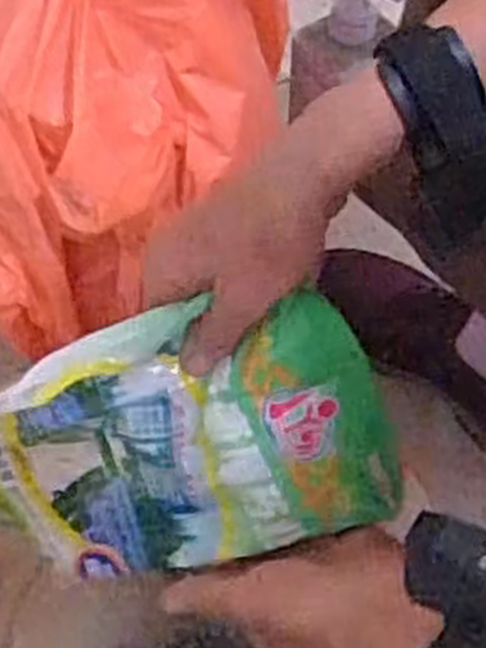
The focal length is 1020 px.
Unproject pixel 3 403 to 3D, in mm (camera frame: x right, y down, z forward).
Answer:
(-103, 33, 449)

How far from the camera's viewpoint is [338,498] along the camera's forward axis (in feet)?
1.591

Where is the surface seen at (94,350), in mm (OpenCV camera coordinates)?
(-64, 11, 450)

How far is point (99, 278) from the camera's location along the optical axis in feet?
2.239

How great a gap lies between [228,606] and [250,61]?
28.8 centimetres

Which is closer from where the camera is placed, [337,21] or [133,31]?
[133,31]

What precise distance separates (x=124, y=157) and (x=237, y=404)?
0.582ft

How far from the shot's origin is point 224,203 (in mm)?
424

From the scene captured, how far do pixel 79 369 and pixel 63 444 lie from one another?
70 mm

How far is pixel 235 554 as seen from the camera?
0.514m

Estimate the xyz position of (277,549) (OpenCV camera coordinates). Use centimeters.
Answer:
(1.7, 10.8, 51.0)

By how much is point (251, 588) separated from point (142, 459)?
0.079 meters

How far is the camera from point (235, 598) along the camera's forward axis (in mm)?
477

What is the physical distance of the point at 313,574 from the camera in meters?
0.470

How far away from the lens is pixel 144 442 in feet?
1.631

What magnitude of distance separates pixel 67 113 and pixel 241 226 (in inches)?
7.51

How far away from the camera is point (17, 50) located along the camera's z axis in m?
0.556

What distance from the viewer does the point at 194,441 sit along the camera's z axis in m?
0.487

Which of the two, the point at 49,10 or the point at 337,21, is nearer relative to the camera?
the point at 49,10

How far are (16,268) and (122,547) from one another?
0.217 metres
